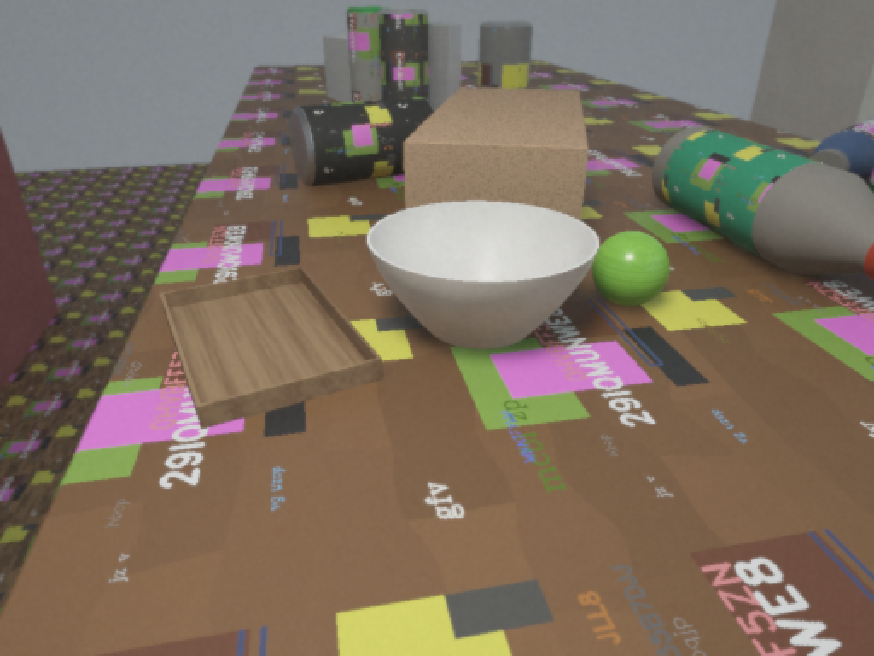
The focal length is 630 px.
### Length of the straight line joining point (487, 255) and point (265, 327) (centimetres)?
12.6 centimetres

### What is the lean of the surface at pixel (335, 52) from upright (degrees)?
0 deg

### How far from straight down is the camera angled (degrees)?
62 deg

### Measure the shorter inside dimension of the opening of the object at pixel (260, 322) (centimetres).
7.4 centimetres

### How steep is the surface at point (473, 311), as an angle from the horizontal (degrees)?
61 deg

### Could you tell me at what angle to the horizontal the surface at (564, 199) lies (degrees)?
90 deg

